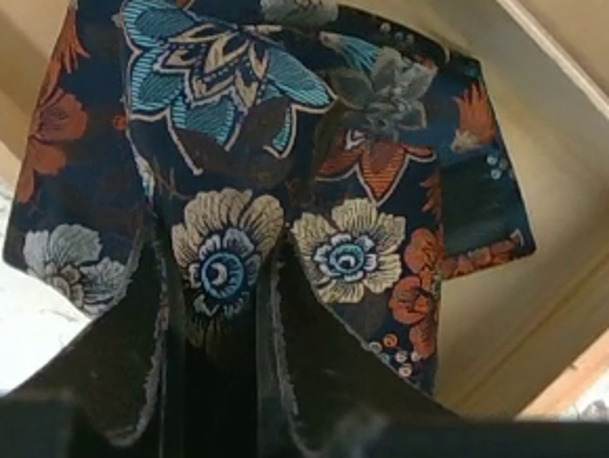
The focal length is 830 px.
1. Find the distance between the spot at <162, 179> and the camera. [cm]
12.1 cm
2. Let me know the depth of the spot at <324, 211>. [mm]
136 mm
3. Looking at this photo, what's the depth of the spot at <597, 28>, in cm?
23.7 cm
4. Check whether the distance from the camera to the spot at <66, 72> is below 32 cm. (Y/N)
Y
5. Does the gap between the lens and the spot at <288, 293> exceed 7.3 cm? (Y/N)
Y
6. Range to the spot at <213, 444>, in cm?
12.0 cm
